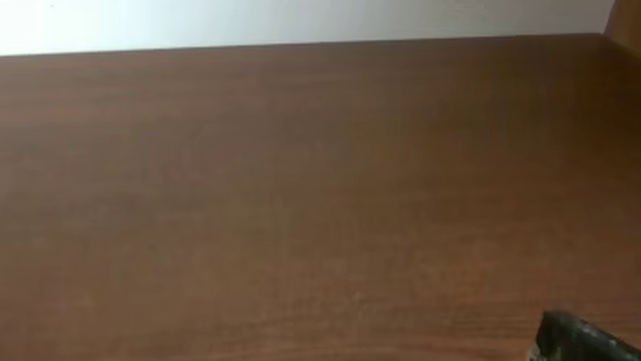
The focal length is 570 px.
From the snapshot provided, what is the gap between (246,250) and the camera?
365 millimetres

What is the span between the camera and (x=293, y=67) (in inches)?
23.40

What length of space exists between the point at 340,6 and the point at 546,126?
25.5 cm

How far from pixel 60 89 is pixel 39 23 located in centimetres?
10.0

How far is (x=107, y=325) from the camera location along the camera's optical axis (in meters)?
0.304

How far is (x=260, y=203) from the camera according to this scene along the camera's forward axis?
15.92 inches

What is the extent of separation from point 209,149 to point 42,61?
0.801 feet

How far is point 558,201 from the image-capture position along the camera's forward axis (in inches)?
17.47

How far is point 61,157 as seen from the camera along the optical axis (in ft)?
1.388

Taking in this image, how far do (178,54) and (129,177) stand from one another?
226 millimetres

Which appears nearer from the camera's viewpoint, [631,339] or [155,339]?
[155,339]

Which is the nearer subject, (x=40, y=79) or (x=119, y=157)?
(x=119, y=157)

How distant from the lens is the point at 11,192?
1.260ft

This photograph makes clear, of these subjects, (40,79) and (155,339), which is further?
(40,79)

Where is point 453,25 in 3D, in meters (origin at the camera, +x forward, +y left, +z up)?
(0.693, -0.160, 0.189)

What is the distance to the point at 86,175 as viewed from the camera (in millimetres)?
410

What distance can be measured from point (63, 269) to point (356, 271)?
17.8 centimetres

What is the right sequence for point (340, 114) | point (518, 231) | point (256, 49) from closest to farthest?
point (518, 231)
point (340, 114)
point (256, 49)

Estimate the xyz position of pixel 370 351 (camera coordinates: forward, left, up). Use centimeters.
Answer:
(31.2, -2.5, -9.0)

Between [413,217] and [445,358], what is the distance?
11.6 centimetres

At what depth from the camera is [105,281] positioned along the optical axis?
32.9 centimetres

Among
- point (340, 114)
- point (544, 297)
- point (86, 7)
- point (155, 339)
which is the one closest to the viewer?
point (155, 339)

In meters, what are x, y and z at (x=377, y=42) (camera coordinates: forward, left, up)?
(0.668, -0.066, 0.163)
